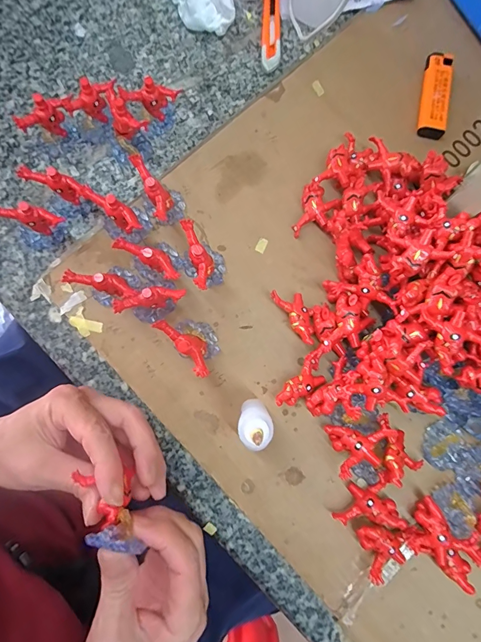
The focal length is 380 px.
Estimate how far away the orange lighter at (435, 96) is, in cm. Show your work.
Edge pixels: (439, 52), (429, 138)
True size: about 8.0 cm
Apparent size = sqrt((439 - 429)^2 + (138 - 52)^2) = 87 px
Depth = focal length * true size / apparent size = 380 * 8.0 / 87 = 34.9 cm
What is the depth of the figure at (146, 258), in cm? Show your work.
Edge pixels: (115, 240), (179, 277)
True size: about 5.4 cm
Apparent size = sqrt((179 - 115)^2 + (277 - 240)^2) = 74 px
Depth = focal length * true size / apparent size = 380 * 5.4 / 74 = 27.7 cm
